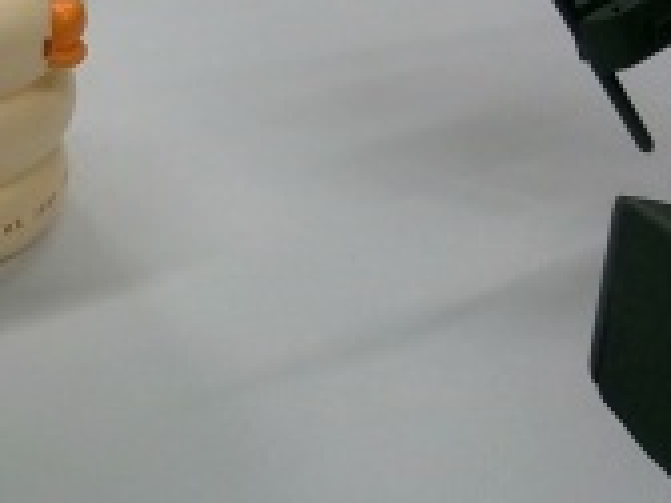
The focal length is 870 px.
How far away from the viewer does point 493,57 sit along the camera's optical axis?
1.780ft

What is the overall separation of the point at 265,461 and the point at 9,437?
0.238 feet

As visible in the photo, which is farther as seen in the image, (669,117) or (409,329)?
(669,117)

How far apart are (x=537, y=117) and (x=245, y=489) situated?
31.3 cm

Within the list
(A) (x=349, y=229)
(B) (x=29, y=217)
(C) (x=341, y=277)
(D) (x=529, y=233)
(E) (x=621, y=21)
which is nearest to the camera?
(B) (x=29, y=217)

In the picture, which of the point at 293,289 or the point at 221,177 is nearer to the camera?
the point at 293,289

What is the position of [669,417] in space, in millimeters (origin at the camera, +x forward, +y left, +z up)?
(98, -34, -17)

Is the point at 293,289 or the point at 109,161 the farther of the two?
the point at 109,161

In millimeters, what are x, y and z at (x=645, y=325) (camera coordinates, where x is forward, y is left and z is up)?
(100, -33, -8)

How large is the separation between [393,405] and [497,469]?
36 millimetres

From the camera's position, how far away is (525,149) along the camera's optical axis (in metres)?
0.45

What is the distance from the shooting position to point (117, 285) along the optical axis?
0.962ft

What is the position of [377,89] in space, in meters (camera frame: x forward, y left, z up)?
(0.468, -0.021, 0.087)

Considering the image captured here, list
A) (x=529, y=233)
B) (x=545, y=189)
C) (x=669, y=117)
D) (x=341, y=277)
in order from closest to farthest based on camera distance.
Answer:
(x=341, y=277)
(x=529, y=233)
(x=545, y=189)
(x=669, y=117)

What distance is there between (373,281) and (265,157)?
0.08 metres

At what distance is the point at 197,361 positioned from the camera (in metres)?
0.28

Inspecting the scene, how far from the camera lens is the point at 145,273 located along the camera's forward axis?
30.2 cm

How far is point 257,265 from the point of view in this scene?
1.060ft

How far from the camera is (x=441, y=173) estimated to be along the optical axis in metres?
0.41

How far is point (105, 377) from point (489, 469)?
0.12m

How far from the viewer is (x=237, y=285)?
310 millimetres

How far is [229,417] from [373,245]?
113 mm

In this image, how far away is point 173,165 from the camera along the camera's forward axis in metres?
0.36
